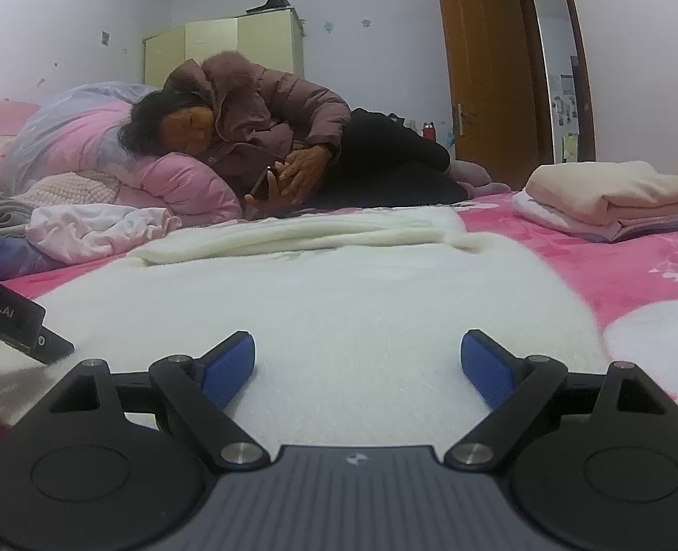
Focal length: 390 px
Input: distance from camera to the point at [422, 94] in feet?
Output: 8.2 ft.
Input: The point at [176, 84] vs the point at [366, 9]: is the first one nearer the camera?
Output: Yep
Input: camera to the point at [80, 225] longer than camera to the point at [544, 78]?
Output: Nope
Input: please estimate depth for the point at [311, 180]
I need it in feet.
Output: I'd say 2.8 ft.
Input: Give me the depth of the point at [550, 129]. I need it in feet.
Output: Maybe 8.0 ft.
